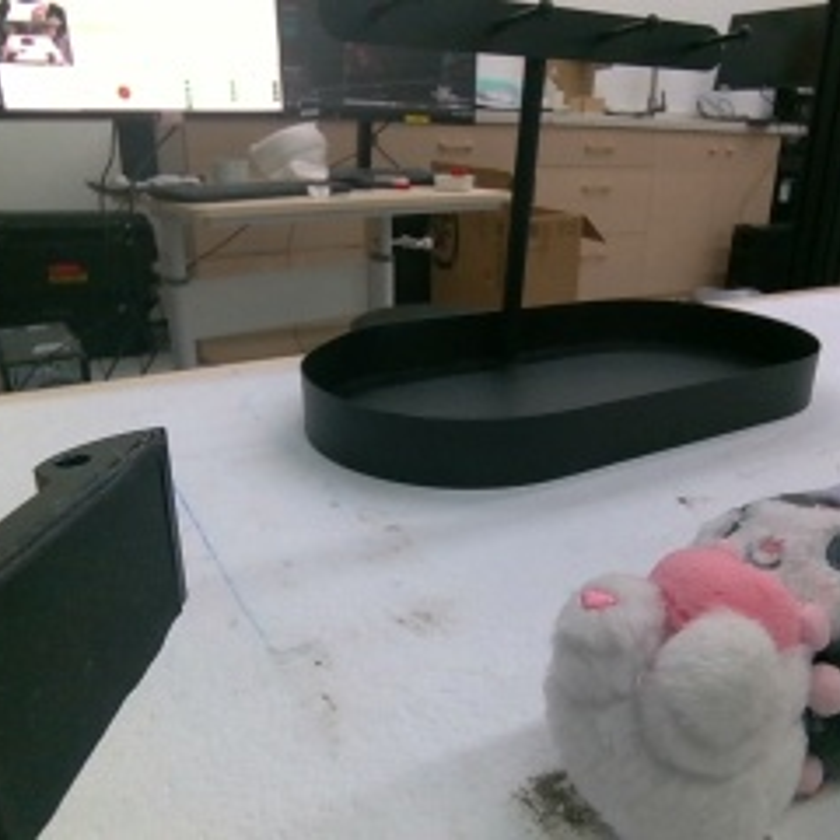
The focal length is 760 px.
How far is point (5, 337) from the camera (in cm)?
161.2
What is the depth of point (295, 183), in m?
1.600
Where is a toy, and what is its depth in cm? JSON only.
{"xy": [747, 673], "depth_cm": 12.9}
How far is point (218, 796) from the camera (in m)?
0.164
